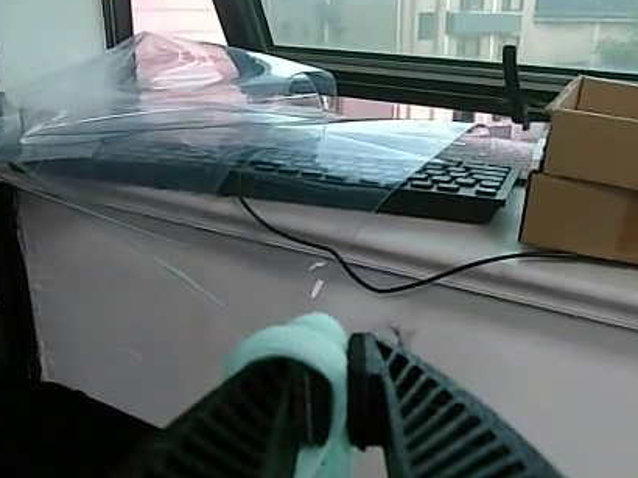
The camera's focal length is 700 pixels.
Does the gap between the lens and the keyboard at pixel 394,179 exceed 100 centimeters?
no
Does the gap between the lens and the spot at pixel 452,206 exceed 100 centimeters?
no
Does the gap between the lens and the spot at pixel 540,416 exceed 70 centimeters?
no
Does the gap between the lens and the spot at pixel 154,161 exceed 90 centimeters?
no
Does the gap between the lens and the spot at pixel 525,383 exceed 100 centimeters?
no
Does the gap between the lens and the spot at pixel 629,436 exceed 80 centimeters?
no
